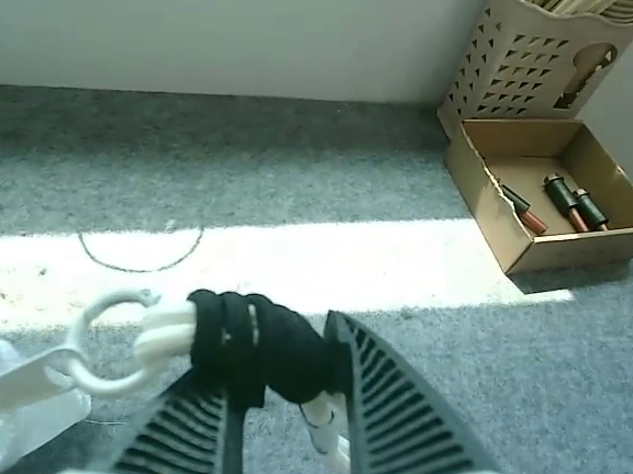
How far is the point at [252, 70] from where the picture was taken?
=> About 50.0 cm from the camera.
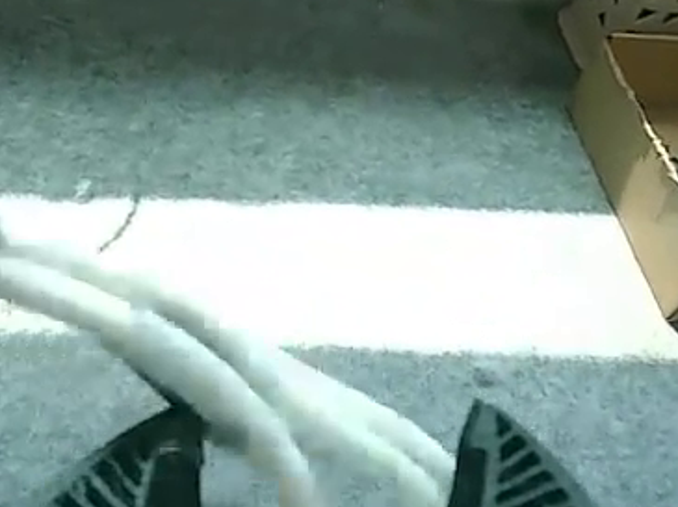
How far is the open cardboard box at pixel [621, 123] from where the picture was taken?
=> About 44.9 cm from the camera.
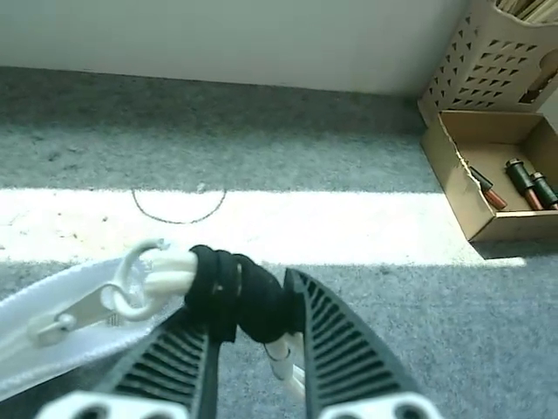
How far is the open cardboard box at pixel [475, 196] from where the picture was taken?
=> About 40.2 cm from the camera.
